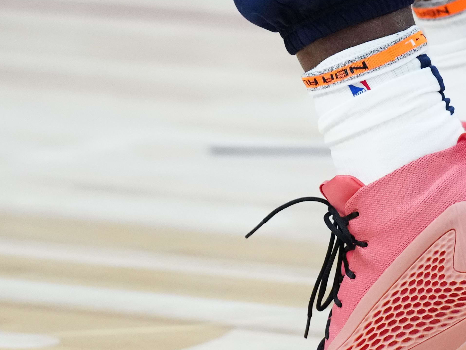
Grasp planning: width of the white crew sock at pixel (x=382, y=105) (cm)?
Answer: Roughly 11.7 centimeters.
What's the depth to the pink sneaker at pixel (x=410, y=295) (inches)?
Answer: Roughly 60.4 inches.
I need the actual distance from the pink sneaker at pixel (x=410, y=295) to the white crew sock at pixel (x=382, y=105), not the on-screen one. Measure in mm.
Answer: Roughly 154 millimeters.
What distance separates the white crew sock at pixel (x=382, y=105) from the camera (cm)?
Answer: Roughly 153.2 centimeters.
